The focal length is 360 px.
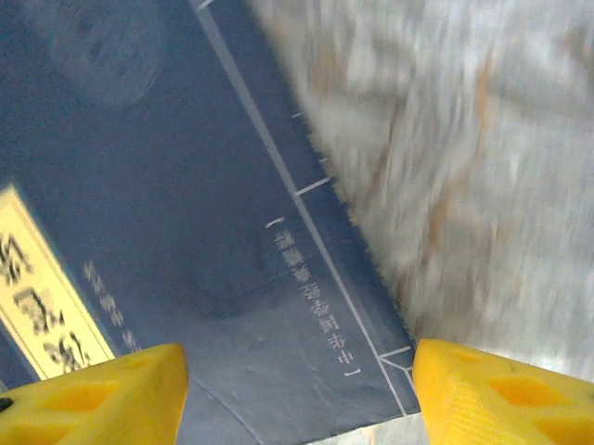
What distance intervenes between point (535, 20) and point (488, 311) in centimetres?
7.0

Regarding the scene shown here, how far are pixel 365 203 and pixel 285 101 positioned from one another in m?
0.034

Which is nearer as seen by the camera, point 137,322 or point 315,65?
point 315,65

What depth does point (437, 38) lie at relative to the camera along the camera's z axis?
0.273ft

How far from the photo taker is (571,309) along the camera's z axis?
3.55 inches

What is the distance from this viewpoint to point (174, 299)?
4.41 inches

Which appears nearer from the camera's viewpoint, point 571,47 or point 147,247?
point 571,47

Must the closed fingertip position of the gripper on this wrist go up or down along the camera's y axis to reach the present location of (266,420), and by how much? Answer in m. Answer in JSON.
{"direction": "down", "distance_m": 0.031}

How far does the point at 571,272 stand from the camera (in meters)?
0.088

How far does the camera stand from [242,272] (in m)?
0.108

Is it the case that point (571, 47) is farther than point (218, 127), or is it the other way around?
point (218, 127)

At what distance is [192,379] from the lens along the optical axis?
12.1cm

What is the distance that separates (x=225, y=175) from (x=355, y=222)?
0.126 ft

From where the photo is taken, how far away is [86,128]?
0.105 metres

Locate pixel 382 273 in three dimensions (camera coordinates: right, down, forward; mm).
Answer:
(23, 14, 100)

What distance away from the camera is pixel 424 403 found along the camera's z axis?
0.088 m

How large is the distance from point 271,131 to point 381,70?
3.2cm

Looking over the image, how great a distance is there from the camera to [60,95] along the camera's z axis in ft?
0.342

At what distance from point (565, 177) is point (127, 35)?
11.8cm

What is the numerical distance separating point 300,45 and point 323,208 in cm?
4.2

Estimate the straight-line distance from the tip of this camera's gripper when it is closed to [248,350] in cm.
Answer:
2.8

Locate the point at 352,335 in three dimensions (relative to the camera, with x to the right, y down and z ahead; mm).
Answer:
(16, 33, 106)

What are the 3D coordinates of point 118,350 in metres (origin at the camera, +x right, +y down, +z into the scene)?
(-0.058, 0.041, 0.116)

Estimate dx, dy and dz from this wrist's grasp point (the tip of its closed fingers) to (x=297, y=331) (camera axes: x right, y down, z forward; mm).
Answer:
(-1, -2, 17)

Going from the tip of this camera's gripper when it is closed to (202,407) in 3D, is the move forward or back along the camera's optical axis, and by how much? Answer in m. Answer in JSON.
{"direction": "forward", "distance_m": 0.031}
